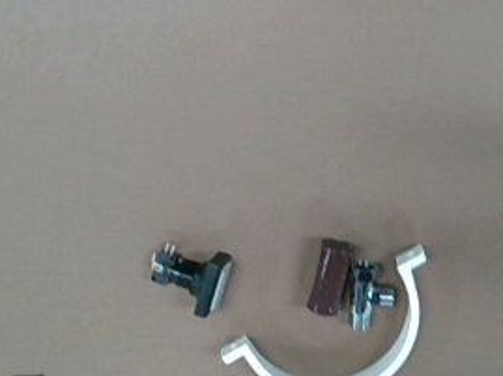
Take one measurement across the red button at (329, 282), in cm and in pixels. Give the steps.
Real span: about 6.6 cm
Edge pixels: (322, 315), (340, 241)
Span in pixels = sqrt((340 - 322)^2 + (315 - 241)^2) = 76 px
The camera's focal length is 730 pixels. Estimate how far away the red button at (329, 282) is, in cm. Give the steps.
Distance = focal length * real span / span in pixels = 730 * 6.6 / 76 = 63.4 cm
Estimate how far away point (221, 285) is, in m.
0.619
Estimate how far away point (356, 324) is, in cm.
63.1
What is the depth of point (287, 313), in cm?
64.5
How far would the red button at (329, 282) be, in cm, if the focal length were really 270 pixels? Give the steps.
Distance = focal length * real span / span in pixels = 270 * 6.6 / 76 = 23.4 cm
